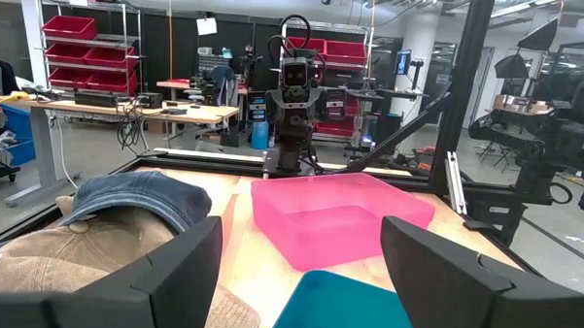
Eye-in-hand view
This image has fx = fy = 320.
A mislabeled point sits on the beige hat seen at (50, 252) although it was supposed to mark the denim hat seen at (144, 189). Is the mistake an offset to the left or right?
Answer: left
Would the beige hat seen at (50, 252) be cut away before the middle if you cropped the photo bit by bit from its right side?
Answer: no
